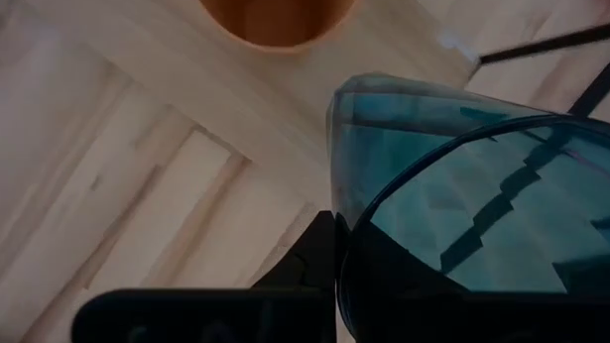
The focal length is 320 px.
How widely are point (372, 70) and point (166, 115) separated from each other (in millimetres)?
197

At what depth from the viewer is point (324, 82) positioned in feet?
0.932

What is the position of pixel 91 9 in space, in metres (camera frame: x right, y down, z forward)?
(-0.167, -0.127, 0.255)

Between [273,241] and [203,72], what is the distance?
180 mm

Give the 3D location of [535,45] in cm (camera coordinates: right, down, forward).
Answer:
(16.4, -9.0, 22.4)

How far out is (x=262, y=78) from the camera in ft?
0.911

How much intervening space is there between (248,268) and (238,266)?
0.035ft

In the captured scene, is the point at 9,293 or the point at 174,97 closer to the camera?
the point at 174,97

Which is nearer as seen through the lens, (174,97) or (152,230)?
(174,97)

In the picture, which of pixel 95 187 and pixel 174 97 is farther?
pixel 95 187

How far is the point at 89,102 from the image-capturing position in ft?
0.984

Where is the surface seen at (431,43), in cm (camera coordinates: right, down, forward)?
(11.5, -11.6, 28.7)

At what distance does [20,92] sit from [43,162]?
0.064m

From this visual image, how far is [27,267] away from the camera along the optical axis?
1.056 ft

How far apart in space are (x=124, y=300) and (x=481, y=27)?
0.392 metres

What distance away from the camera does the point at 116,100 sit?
0.990ft

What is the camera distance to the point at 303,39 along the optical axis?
0.275 m

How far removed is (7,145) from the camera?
0.300 meters

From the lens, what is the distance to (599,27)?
0.598 feet

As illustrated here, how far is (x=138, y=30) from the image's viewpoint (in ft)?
0.856

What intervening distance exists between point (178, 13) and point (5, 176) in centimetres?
22.6
